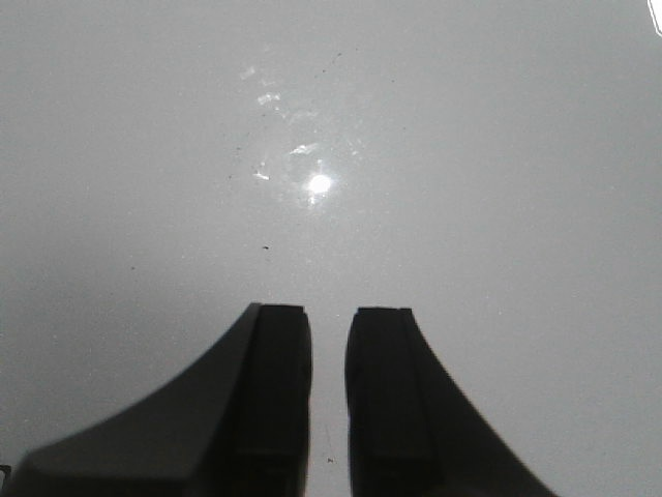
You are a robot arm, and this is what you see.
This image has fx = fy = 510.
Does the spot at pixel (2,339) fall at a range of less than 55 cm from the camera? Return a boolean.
True

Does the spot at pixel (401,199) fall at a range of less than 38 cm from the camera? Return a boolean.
True

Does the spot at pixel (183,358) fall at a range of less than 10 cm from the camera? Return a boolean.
False

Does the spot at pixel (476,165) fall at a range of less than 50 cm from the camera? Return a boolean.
True

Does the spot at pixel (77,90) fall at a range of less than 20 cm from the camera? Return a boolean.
False

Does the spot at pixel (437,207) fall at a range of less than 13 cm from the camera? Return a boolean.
False

